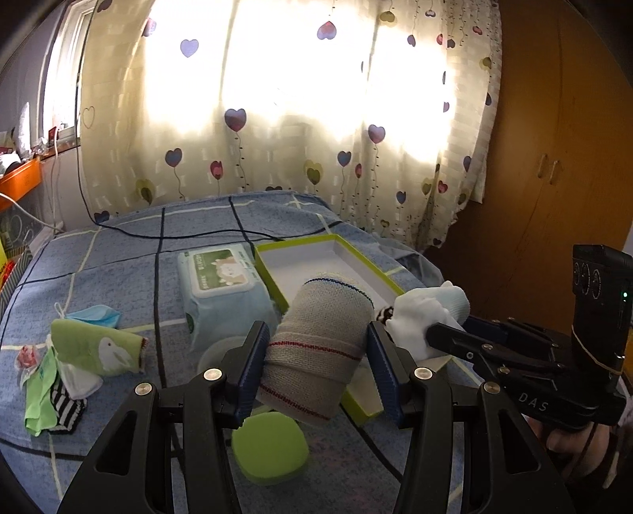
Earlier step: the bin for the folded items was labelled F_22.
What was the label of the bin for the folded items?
F_22

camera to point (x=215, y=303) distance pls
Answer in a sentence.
The camera depth at point (x=215, y=303) is 21.3 cm.

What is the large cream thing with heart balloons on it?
It is a curtain hanging over the window.

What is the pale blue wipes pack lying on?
The blue bedspread

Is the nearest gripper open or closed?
It is partly open, with its jaws apart around a beige fabric roll.

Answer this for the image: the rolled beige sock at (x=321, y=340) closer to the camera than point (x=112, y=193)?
yes

